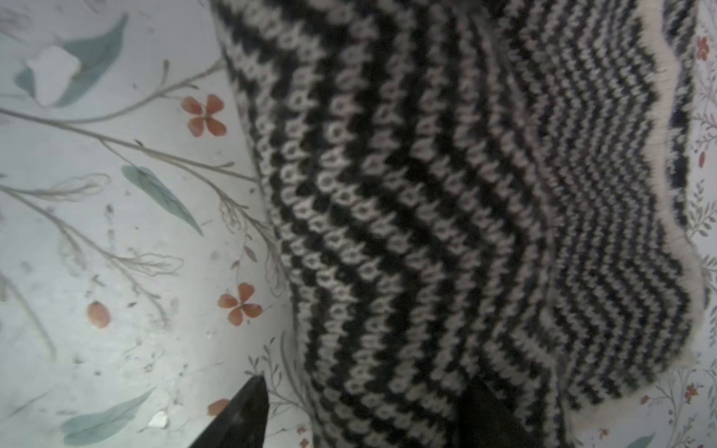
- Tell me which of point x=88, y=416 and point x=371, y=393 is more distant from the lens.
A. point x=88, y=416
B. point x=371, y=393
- A
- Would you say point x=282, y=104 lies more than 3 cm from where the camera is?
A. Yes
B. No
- A
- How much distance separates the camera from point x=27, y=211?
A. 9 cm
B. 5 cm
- A
